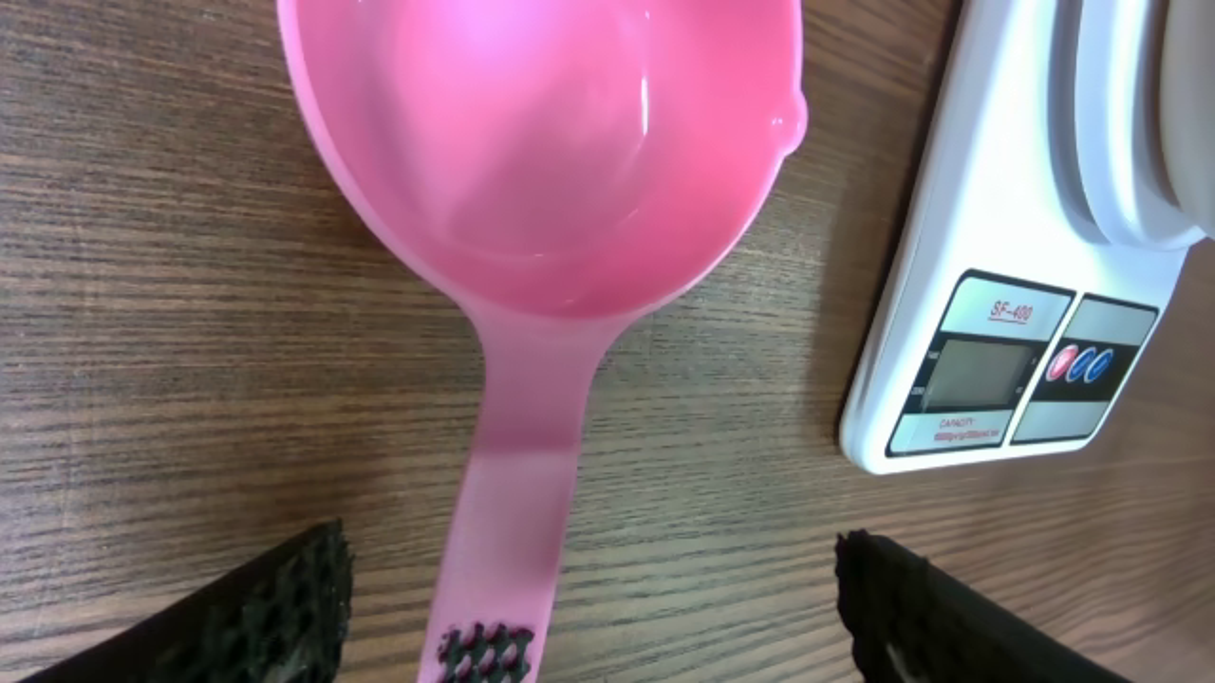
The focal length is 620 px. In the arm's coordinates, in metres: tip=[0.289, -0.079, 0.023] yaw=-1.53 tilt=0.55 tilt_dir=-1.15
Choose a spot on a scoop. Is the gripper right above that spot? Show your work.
Scoop: at (555, 135)
Spot straight below the gripper: (586, 543)
Gap right in the picture ≈ 0.008 m, ignoring height (the point only appears left of the landing spot because of the viewpoint)
Gap up in the picture ≈ 0.065 m
Picture right, in the arm's axes = (cos(yaw), sin(yaw)) = (cos(-1.53), sin(-1.53)) = (0.041, -0.999)
Picture up, in the arm's axes = (-sin(yaw), cos(yaw)) = (0.999, 0.041)
Move = gap right × picture right + gap up × picture up = 0.008 × (0.041, -0.999) + 0.065 × (0.999, 0.041) = (0.065, -0.005) m
Target = tip + move = (0.289, -0.079) + (0.065, -0.005) = (0.354, -0.084) m
Length of the move = √(0.065² + (-0.005)²) = 0.065 m
Lined up (within 0.02 m)? 0.065 ≥ 0.02, so no
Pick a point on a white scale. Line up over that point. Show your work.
White scale: at (1052, 234)
Spot straight below the gripper: (586, 543)
Gap right in the picture ≈ 0.152 m
Gap up in the picture ≈ 0.045 m
Picture right, in the arm's axes = (cos(yaw), sin(yaw)) = (cos(-1.53), sin(-1.53)) = (0.041, -0.999)
Picture up, in the arm's axes = (-sin(yaw), cos(yaw)) = (0.999, 0.041)
Move = gap right × picture right + gap up × picture up = 0.152 × (0.041, -0.999) + 0.045 × (0.999, 0.041) = (0.051, -0.150) m
Target = tip + move = (0.289, -0.079) + (0.051, -0.150) = (0.340, -0.229) m
Length of the move = √(0.051² + (-0.150)²) = 0.158 m
Already lined up (within 0.02 m)? 0.158 ≥ 0.02, so no
